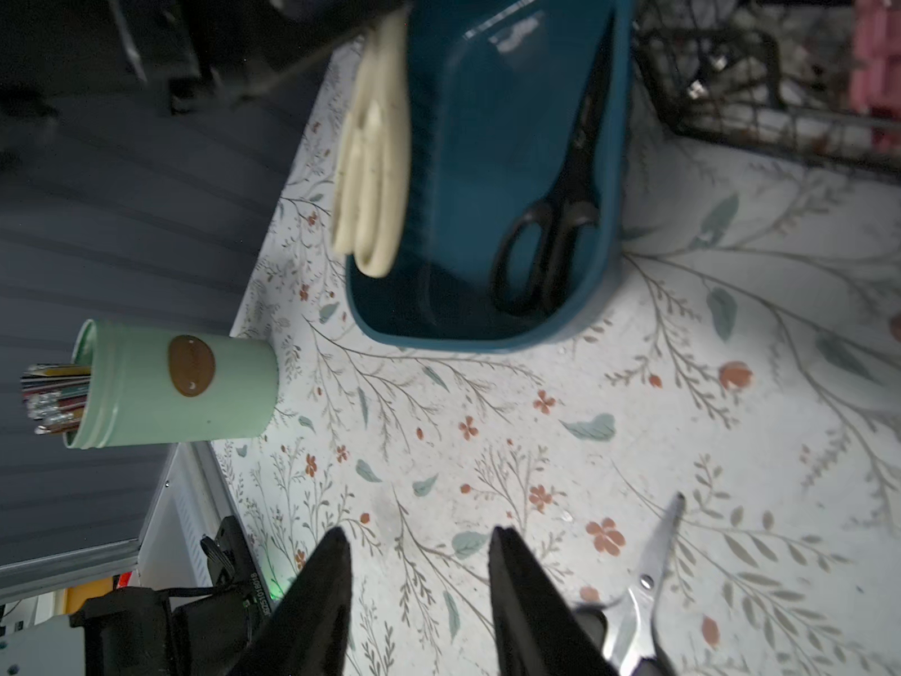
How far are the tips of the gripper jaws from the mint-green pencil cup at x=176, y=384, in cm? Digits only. 32.3
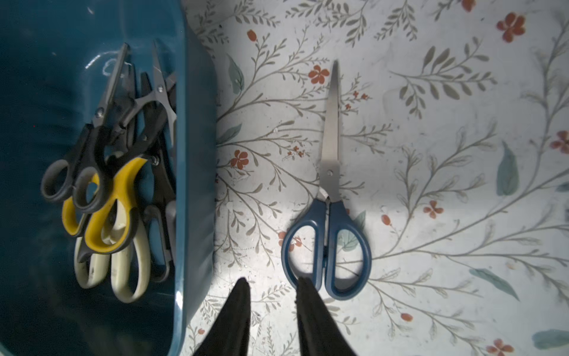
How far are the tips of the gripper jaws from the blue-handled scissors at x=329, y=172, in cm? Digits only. 9.1
